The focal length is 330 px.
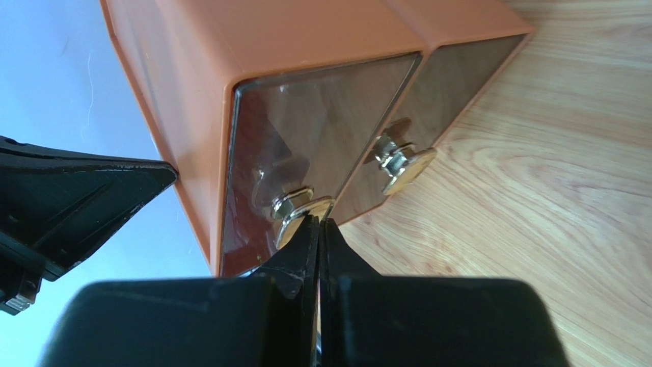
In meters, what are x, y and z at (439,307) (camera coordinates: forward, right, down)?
(0.032, 0.012, 0.012)

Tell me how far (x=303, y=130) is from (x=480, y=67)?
92 mm

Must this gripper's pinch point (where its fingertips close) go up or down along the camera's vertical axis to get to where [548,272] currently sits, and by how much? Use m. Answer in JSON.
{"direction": "down", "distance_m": 0.032}

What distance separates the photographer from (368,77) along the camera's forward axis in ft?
0.34

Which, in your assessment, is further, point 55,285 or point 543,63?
point 55,285

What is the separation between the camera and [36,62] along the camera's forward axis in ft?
1.34

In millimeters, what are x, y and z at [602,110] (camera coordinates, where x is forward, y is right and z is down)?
(137, 118, -30)

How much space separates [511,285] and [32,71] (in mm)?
560

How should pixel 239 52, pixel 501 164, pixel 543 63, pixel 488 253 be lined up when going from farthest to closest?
pixel 488 253
pixel 501 164
pixel 543 63
pixel 239 52

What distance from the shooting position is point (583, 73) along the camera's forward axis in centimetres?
13.7

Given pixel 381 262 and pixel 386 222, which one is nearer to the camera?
pixel 386 222

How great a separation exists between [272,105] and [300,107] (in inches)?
0.41

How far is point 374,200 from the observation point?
0.25m

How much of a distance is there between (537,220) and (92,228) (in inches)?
9.91

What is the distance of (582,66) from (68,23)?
21.01 inches

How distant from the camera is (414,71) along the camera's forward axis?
117 millimetres

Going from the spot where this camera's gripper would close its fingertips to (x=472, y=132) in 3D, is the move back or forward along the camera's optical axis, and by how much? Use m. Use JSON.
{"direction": "forward", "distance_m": 0.040}

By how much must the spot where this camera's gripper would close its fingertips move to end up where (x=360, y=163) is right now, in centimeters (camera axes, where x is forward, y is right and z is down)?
(1.4, 2.0, -2.7)

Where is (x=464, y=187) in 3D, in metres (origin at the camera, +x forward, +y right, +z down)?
(0.206, 0.090, 0.003)

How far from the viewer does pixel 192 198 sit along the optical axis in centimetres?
19.4

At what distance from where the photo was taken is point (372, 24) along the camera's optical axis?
0.10 meters

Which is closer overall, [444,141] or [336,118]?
[336,118]

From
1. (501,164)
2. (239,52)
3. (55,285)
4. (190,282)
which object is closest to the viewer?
(190,282)

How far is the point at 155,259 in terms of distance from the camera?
0.60m

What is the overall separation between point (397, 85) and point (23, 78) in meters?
0.51

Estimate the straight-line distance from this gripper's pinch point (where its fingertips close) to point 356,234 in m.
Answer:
0.19

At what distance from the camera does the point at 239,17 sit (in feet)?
0.28
